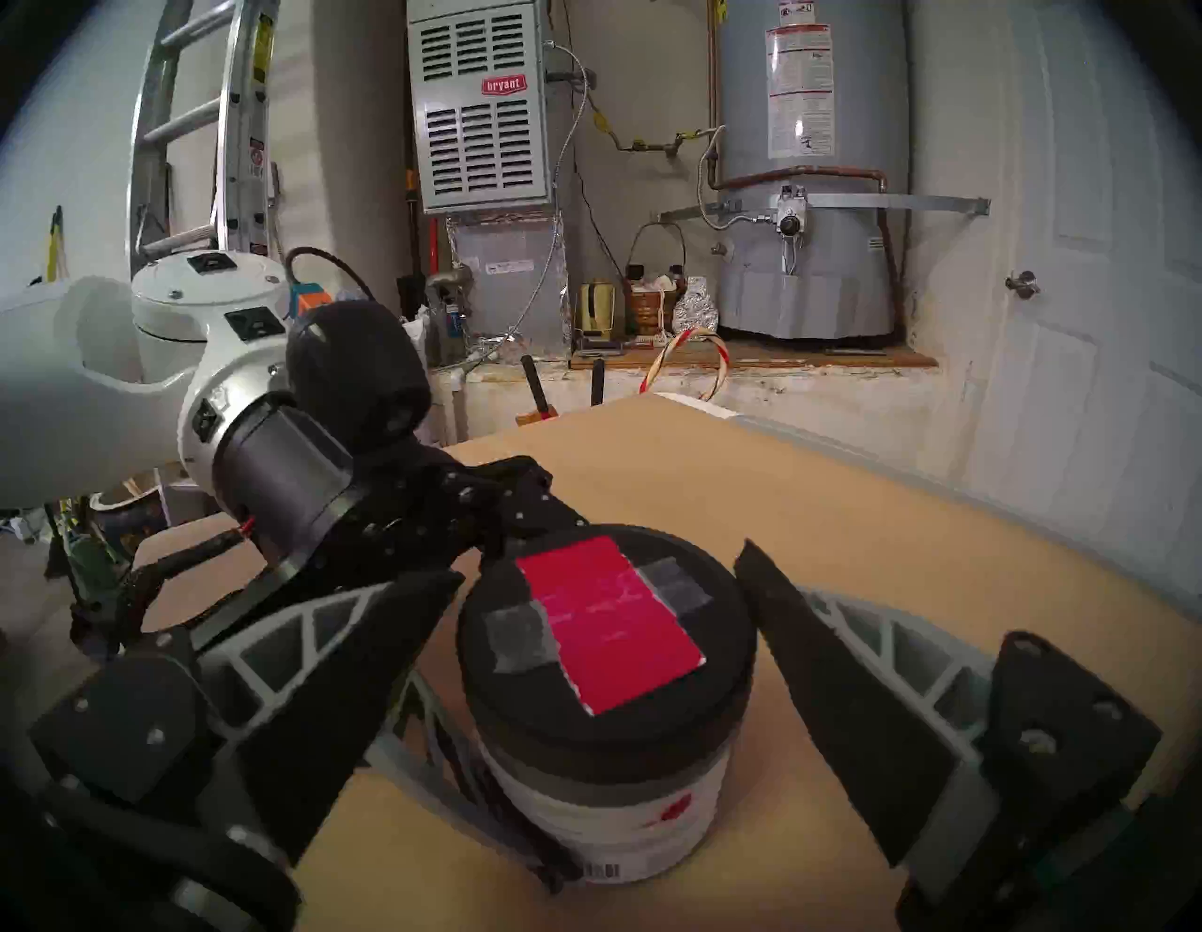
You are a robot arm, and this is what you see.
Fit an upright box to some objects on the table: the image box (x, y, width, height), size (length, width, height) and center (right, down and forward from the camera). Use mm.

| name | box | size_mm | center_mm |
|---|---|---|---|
| black-lidded white jar | [457, 525, 300, 358] | [61, 58, 88] | [2, 72, 119] |

